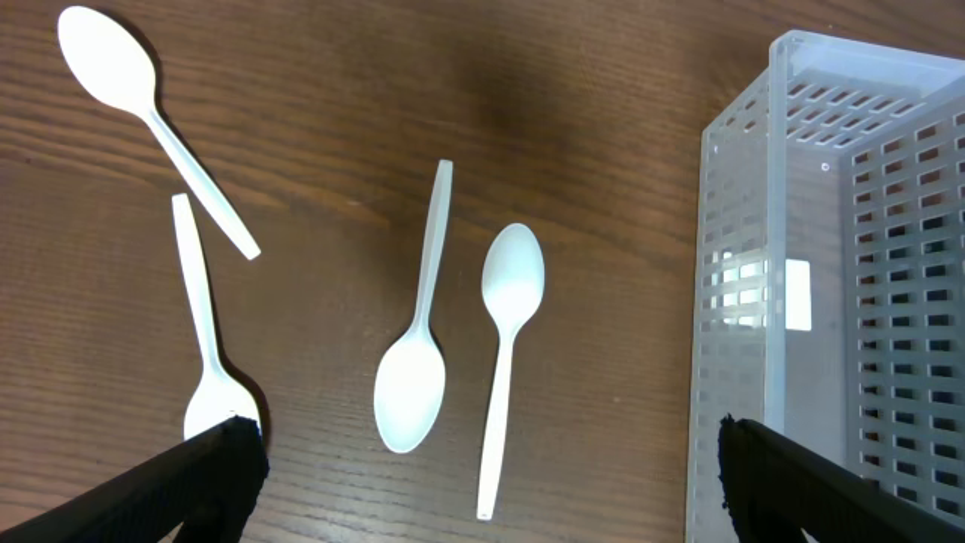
Q1. Quick one: gripper-relative move to the white plastic spoon located at [109, 61], all three components (inches)? Reply in plain English.
A1. Getting the fingertips onto the white plastic spoon located at [109, 61] requires moving 8.5 in to the left, 2.3 in up and 9.1 in forward.

Q2. Should you shift left or right to be lined up with the white container located at [830, 306]? Reply in plain English.
A2. To line up with the white container located at [830, 306], the gripper must shift right.

Q3. How far does the hand have to reach forward to get level with the white container located at [830, 306] (inches)? Reply in plain English.
A3. The gripper's remaining advance to be level with the white container located at [830, 306] is 8.0 in.

